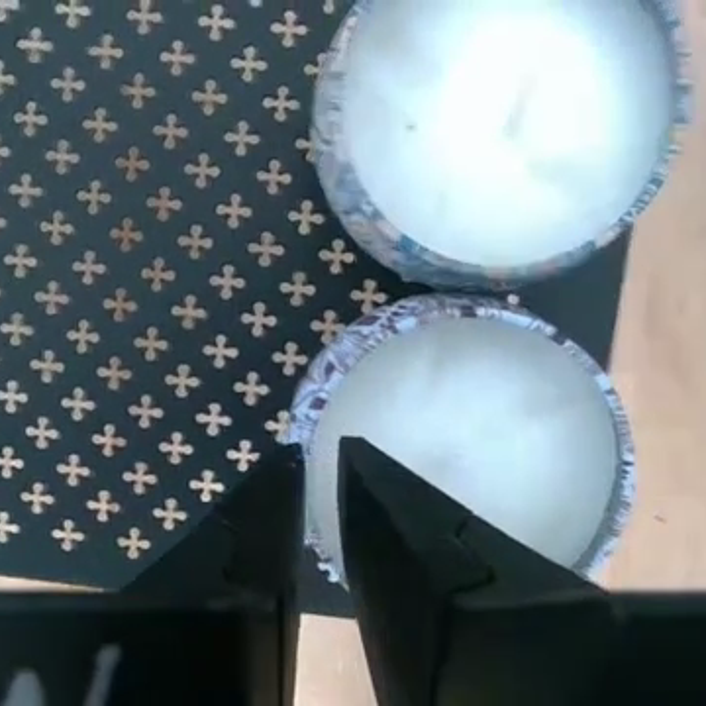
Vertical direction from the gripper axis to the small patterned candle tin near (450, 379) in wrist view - Up
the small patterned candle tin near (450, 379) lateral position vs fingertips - Right 21 millimeters
